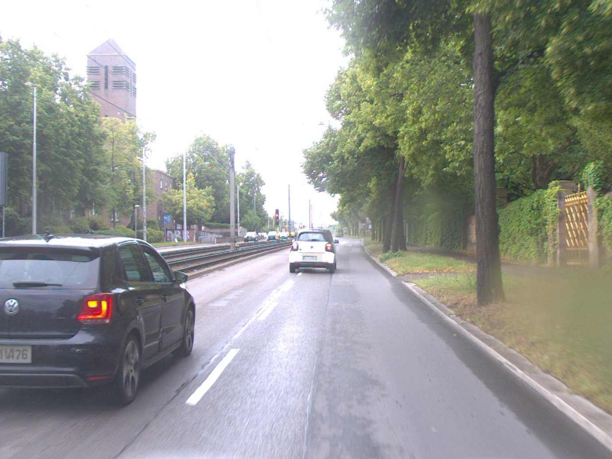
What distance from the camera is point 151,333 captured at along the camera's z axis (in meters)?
6.99

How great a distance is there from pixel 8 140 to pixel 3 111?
2376 millimetres

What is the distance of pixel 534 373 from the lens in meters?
7.17

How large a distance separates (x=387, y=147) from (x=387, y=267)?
41.2ft

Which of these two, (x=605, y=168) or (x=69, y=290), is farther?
(x=605, y=168)

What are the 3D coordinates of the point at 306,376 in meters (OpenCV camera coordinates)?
(0.01, 1.47, 7.50)

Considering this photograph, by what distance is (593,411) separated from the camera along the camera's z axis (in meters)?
5.60

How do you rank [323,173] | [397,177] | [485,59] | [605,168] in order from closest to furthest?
1. [485,59]
2. [605,168]
3. [397,177]
4. [323,173]

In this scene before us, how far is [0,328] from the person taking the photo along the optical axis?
5.05 m

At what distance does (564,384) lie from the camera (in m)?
6.71

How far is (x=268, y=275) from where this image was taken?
24.0 metres

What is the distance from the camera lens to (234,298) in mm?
16059

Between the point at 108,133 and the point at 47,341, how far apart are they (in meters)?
61.2

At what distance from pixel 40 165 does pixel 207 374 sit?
162 ft

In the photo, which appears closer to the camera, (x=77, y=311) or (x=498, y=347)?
(x=77, y=311)

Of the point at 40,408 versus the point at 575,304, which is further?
the point at 575,304

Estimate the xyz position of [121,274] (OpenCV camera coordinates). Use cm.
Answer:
(-137, 32, 543)

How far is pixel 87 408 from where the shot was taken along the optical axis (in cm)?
527

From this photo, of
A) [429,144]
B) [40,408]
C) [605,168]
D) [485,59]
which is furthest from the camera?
[429,144]

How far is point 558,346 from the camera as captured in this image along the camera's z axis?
26.0 ft

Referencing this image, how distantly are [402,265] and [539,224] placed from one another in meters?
5.20

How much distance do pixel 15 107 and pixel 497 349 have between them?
49962 millimetres

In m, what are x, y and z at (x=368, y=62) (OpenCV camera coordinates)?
(1.36, -3.46, 15.49)
